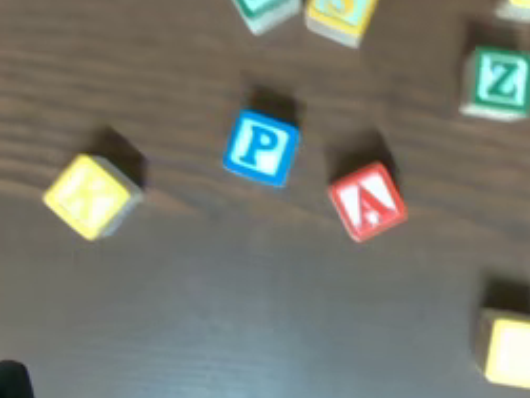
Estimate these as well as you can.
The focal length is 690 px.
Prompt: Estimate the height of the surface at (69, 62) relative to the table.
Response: 0.0 centimeters

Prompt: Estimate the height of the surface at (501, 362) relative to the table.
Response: 3.1 centimeters

